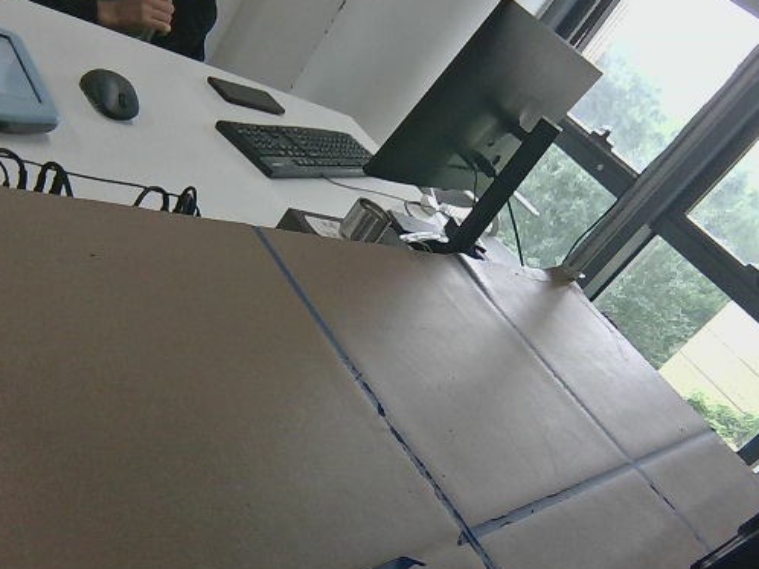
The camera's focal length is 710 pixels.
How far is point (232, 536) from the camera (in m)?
0.444
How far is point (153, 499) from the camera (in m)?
0.431
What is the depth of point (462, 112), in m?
1.027
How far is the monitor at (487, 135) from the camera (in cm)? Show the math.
Real size ~ 18.2 cm
Edges: (429, 89), (529, 168)
Apparent size = sqrt((529 - 429)**2 + (168 - 89)**2) = 127 px
Distance = focal length * real size / apparent size = 710 * 18.2 / 127 = 101.7 cm
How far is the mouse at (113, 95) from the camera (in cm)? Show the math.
Real size ~ 7.8 cm
Edges: (89, 71), (134, 116)
Apparent size = sqrt((134 - 89)**2 + (116 - 71)**2) = 64 px
Distance = focal length * real size / apparent size = 710 * 7.8 / 64 = 86.5 cm
